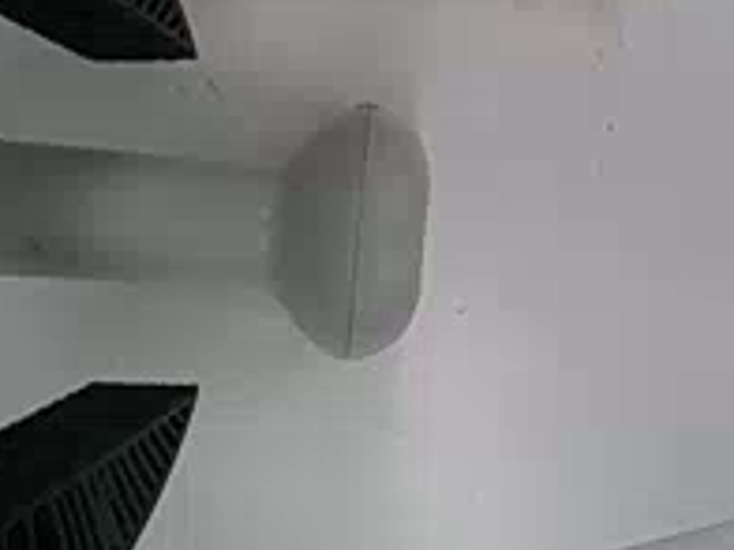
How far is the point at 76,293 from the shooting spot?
0.775ft

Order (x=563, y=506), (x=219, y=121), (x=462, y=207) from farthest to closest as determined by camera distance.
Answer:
(x=563, y=506), (x=462, y=207), (x=219, y=121)

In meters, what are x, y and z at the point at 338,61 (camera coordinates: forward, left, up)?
(0.263, 0.009, 0.069)

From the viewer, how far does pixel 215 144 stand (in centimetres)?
24.7

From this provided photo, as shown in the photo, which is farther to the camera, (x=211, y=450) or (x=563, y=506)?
(x=563, y=506)

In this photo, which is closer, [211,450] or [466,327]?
[211,450]

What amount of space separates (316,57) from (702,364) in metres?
0.230

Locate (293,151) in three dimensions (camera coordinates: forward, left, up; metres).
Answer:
(0.259, 0.022, 0.039)

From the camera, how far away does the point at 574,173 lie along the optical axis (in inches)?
12.40

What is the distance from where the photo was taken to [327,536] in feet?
0.926

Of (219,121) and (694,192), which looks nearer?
(219,121)

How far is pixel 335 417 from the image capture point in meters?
0.278

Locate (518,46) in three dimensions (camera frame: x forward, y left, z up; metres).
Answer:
(0.295, -0.057, 0.086)

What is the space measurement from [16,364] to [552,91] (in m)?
0.203

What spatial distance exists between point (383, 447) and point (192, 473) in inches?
2.58

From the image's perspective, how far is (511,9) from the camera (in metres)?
0.291

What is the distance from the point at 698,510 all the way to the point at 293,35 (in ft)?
0.935

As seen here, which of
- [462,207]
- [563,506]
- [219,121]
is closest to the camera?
[219,121]

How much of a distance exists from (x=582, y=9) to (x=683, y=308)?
0.142 metres

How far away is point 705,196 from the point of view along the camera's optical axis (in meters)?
0.353

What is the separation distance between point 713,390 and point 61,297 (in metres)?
0.285

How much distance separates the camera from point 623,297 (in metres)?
0.336

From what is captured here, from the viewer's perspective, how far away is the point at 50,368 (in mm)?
235
